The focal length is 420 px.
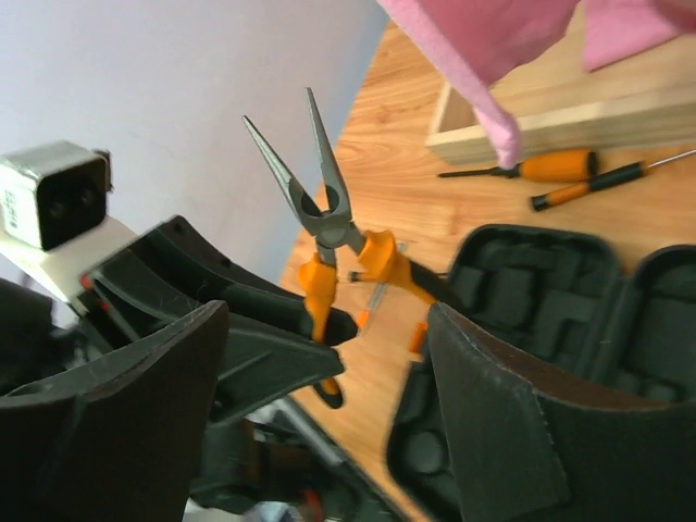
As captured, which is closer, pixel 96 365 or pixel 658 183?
pixel 96 365

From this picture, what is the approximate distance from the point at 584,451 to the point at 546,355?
0.294 meters

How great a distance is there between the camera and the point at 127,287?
19.2 cm

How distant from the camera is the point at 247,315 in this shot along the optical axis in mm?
221

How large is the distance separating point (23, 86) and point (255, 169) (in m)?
0.324

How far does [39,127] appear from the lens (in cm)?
55.4

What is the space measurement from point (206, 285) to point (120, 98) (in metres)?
0.505

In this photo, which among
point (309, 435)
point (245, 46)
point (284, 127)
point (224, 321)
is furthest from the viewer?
point (284, 127)

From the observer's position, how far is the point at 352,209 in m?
0.628

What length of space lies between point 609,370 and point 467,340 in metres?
0.231

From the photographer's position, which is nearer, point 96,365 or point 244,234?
point 96,365

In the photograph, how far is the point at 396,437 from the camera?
0.395 meters

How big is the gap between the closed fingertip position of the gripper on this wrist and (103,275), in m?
0.111

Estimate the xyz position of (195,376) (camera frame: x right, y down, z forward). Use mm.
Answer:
(-42, 33, 118)

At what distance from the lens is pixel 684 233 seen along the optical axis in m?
0.298

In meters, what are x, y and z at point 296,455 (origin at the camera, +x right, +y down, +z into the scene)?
(-0.055, 0.223, 0.477)

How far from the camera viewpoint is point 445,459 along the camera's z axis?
1.184 ft

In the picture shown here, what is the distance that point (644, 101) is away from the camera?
11.71 inches

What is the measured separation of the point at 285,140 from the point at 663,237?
22.75 inches

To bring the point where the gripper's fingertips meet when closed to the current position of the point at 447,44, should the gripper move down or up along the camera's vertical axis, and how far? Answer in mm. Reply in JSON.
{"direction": "up", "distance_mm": 108}

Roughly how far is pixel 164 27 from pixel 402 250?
1.555ft

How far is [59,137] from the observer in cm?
56.8

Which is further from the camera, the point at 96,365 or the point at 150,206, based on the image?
the point at 150,206

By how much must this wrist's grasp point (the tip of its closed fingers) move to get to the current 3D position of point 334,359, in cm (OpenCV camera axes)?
(0.2, 2.8, 4.9)

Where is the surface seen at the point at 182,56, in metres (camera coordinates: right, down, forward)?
(-0.243, -0.302, 0.627)

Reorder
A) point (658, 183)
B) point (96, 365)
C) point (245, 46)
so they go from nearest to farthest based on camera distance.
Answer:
point (96, 365) < point (658, 183) < point (245, 46)

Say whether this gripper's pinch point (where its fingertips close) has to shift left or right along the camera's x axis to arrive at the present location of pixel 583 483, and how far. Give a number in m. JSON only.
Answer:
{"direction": "right", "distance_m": 0.040}
